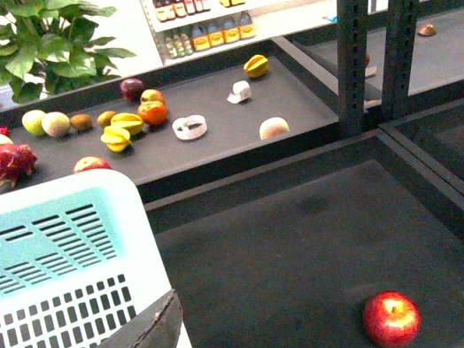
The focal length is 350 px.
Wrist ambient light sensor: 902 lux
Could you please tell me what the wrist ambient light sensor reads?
902 lux
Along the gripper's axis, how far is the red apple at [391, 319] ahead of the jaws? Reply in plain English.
Along where the gripper points, the separation between its tips and the red apple at [391, 319] is 27.9 centimeters.
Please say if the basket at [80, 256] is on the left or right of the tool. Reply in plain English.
Relative to the end effector, the basket at [80, 256] falls on the left.
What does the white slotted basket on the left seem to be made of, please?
Molded plastic
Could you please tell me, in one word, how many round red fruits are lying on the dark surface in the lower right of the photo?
One
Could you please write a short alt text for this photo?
A white slotted basket and a shiny red fruit on a dark surface, with assorted fruit displayed behind.
